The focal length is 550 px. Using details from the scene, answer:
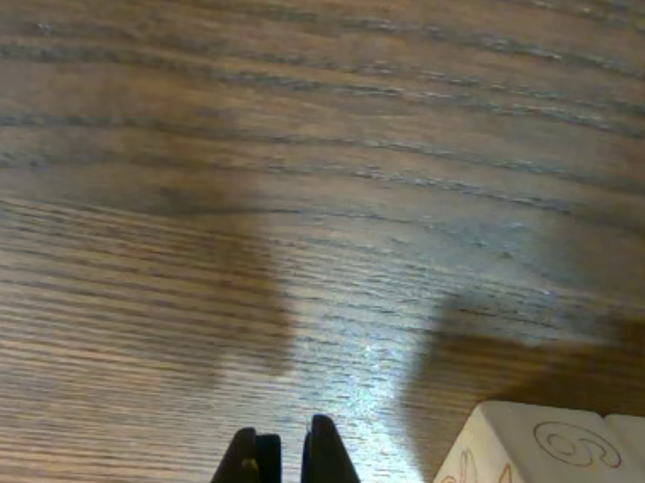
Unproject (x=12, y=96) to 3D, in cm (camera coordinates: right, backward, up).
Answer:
(-4.3, -7.4, 2.0)

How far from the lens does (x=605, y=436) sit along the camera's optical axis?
4.58 inches

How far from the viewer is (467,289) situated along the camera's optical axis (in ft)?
0.338

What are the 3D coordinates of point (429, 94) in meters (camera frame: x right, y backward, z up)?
(0.016, -0.085, 0.022)

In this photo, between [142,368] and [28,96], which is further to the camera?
[142,368]

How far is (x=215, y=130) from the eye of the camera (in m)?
0.081

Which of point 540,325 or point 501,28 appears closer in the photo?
point 501,28

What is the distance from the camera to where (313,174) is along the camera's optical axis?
0.088 meters

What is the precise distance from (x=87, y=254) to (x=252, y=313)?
0.098 feet

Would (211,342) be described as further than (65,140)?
Yes

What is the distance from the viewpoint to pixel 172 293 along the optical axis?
0.092 metres

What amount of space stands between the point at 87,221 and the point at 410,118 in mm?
53

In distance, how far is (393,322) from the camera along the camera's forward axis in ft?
0.340

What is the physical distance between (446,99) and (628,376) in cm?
7.6

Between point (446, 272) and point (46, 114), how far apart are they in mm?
70

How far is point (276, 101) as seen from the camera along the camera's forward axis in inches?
3.20

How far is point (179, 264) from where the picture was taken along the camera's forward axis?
0.090 m

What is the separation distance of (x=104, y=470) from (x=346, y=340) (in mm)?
57

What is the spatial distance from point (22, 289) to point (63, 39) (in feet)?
0.134

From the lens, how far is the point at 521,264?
10.3cm

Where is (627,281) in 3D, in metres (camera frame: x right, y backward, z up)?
(0.057, -0.109, -0.008)
